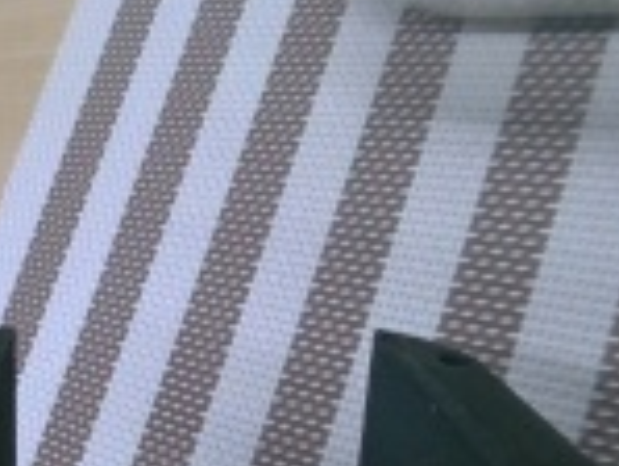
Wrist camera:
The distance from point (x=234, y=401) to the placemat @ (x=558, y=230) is 55 mm.
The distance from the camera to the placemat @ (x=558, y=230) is 140 mm.
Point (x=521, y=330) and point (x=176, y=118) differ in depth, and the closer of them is point (x=521, y=330).
